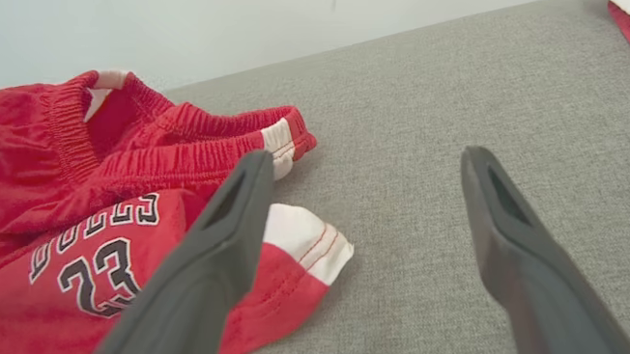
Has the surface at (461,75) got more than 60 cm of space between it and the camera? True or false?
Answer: False
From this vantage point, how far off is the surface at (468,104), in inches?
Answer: 10.5
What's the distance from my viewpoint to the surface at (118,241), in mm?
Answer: 207
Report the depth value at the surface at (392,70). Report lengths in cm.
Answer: 33.9
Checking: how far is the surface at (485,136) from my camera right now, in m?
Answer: 0.239
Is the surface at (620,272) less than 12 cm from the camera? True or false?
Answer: False
